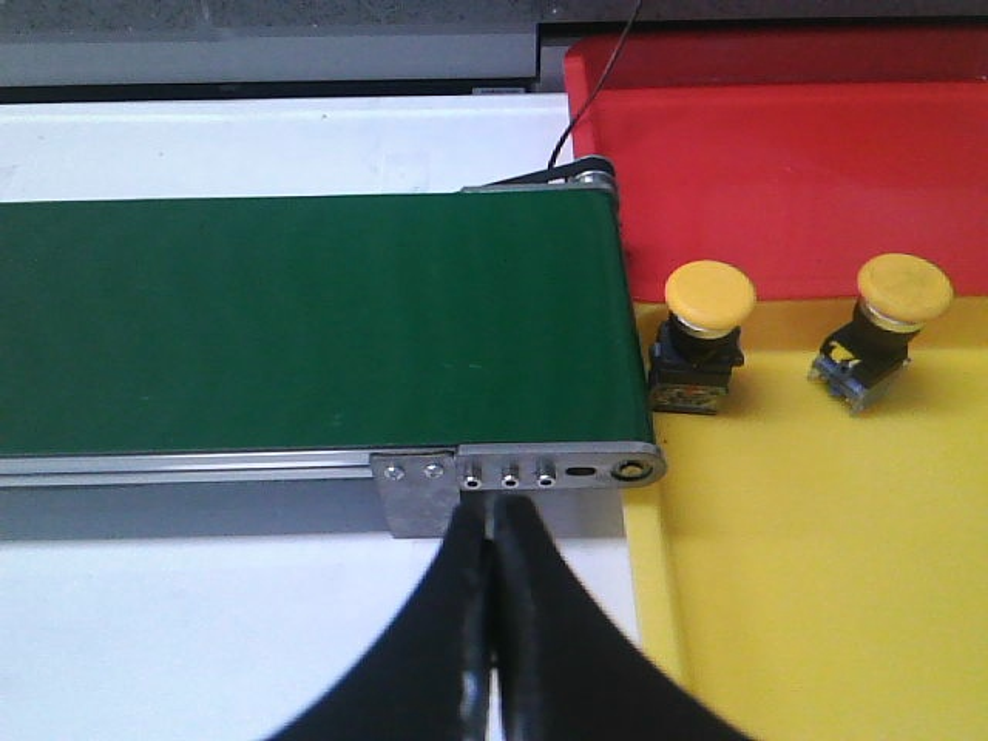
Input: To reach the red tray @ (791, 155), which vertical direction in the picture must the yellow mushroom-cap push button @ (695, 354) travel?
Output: Up
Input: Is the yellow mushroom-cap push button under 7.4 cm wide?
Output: Yes
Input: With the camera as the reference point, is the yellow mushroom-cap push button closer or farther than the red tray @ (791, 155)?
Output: Closer
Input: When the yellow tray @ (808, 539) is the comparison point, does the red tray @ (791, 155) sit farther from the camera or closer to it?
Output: Farther
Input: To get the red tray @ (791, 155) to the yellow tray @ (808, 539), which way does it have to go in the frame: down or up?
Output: Down
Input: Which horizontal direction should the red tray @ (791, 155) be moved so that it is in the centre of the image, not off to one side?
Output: Left
